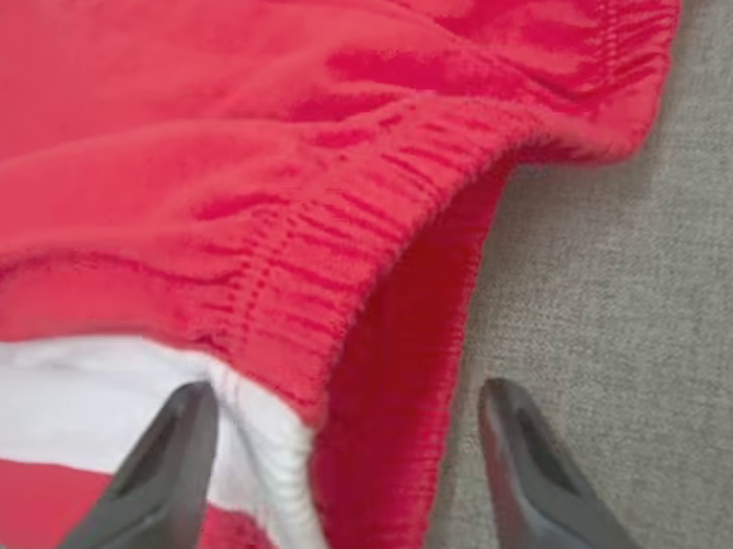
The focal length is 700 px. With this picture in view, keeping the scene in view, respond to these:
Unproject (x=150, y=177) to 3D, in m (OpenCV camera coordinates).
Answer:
(-0.038, -0.017, 0.122)

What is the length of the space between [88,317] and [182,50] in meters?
0.086

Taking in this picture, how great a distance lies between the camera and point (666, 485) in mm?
110

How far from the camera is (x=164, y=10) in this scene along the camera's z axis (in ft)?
0.624

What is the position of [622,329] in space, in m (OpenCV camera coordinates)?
(0.046, 0.010, 0.124)

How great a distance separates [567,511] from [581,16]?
10.0cm

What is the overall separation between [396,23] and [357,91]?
18 mm

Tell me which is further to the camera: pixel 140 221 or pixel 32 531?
pixel 32 531

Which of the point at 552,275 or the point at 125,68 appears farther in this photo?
the point at 125,68

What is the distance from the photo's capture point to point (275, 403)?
9.4 centimetres

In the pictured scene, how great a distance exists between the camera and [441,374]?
0.125 metres

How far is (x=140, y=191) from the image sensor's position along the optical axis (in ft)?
0.400

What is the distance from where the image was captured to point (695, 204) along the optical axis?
0.429 ft

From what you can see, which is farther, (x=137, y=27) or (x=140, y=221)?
(x=137, y=27)

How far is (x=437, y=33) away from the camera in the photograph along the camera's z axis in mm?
142

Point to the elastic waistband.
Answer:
(340, 229)

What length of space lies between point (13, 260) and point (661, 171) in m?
0.123

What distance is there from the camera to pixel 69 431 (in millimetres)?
143
